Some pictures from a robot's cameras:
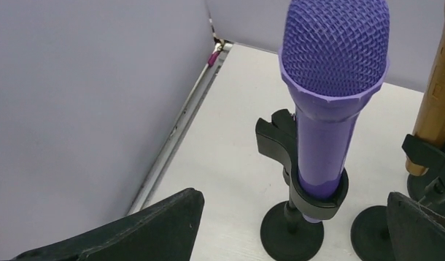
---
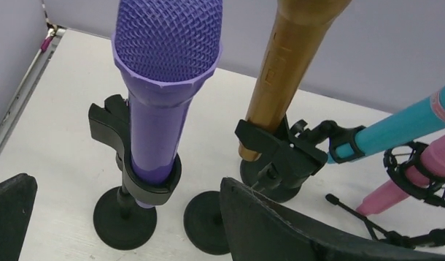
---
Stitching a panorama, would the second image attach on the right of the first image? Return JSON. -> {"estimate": "yes"}
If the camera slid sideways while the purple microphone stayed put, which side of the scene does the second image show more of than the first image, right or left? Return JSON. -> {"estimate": "right"}
